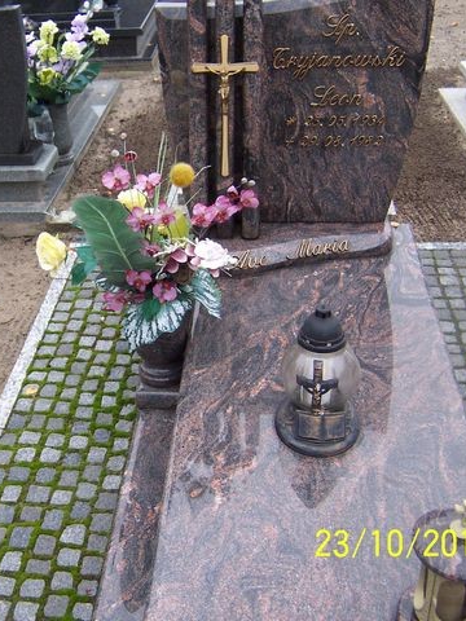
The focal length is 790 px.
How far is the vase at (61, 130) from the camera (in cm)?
383.4
